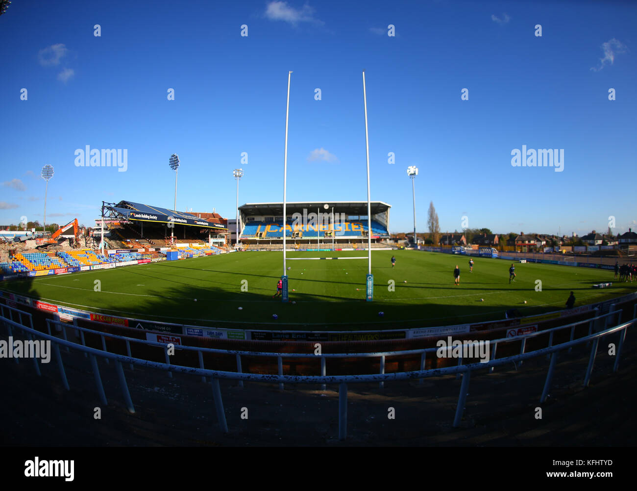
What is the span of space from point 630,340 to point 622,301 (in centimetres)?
665

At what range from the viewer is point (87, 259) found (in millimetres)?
41812

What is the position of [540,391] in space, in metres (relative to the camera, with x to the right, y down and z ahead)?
(3.96, 2.60, 4.96)

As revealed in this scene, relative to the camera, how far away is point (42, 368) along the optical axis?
5508 mm

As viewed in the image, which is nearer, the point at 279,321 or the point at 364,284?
the point at 279,321

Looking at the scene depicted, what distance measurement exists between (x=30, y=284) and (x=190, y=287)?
17.8 metres

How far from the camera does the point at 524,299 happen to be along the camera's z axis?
18672 millimetres

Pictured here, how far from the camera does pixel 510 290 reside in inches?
851

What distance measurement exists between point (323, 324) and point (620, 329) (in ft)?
34.4

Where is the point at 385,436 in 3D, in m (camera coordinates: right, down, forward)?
(0.84, 2.40, 3.50)

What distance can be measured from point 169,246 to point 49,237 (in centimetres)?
2075

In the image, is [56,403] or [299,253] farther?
[299,253]

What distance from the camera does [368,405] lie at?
14.7 ft

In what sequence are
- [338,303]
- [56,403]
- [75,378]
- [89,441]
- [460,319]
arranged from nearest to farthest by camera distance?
[89,441] < [56,403] < [75,378] < [460,319] < [338,303]

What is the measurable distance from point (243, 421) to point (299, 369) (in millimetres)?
4489

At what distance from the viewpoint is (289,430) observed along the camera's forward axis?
3.69 metres

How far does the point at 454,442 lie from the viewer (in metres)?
3.35

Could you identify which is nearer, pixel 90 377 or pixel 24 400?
pixel 24 400

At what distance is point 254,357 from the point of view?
888 cm

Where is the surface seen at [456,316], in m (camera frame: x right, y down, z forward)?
(7.56, 3.85, 15.19)

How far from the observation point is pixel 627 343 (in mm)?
7883

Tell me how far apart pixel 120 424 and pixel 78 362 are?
5866mm

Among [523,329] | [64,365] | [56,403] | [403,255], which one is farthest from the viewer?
[403,255]
